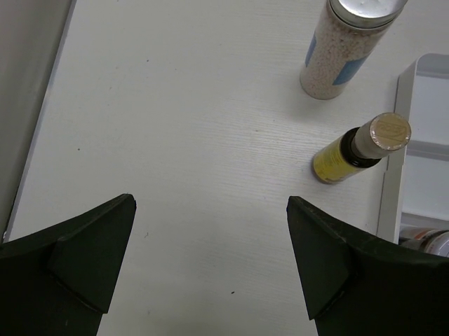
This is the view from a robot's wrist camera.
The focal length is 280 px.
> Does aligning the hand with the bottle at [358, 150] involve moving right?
yes
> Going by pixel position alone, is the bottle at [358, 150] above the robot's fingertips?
yes
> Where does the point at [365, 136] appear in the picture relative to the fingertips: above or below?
above
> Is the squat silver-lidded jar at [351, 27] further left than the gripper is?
no
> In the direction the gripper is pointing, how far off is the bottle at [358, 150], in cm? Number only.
6.6
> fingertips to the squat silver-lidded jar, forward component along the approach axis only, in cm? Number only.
14.6
